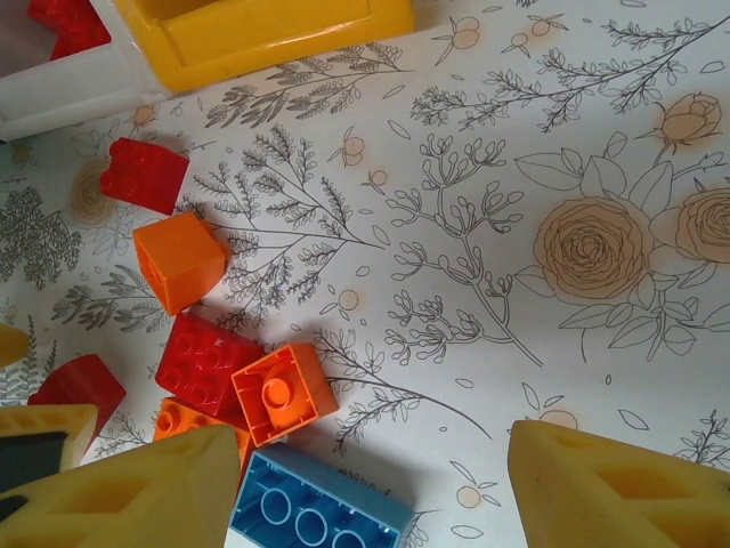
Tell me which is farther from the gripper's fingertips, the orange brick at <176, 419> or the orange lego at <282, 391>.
orange brick
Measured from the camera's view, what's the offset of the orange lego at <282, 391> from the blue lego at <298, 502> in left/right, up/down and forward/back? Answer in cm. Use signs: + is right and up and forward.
(-0.9, 3.9, 1.4)
